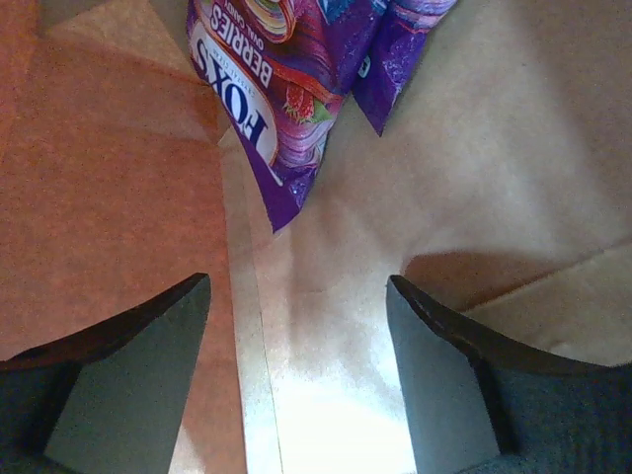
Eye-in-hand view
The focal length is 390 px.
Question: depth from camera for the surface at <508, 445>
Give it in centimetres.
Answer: 6.3 centimetres

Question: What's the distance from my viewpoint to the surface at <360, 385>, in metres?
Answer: 0.177 metres

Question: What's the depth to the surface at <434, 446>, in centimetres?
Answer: 9.3 centimetres

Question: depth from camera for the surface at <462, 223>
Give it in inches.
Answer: 5.1 inches

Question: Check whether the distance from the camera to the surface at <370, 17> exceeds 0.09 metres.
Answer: Yes

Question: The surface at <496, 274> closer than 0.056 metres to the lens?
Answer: No

